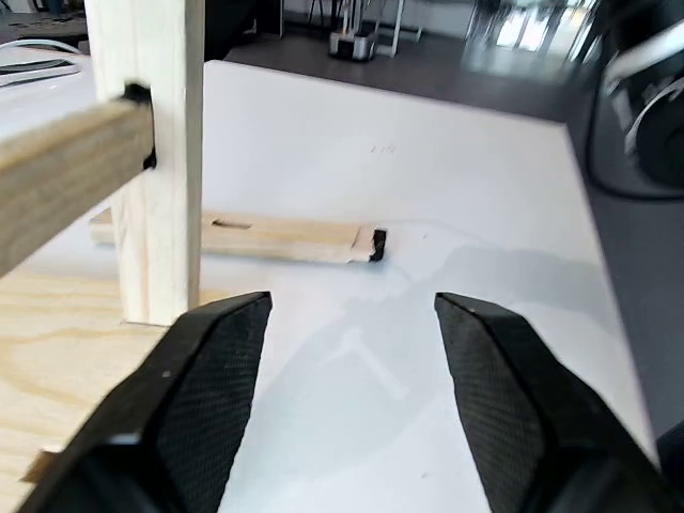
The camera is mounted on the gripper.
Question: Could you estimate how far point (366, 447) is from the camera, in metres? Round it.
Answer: 0.18m

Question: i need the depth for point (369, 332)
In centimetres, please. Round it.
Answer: 23cm

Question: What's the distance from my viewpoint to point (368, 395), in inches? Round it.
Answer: 8in

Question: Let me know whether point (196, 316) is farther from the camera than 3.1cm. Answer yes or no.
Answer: yes

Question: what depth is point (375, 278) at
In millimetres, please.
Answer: 269mm

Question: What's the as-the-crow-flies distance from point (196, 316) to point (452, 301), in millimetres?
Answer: 65mm

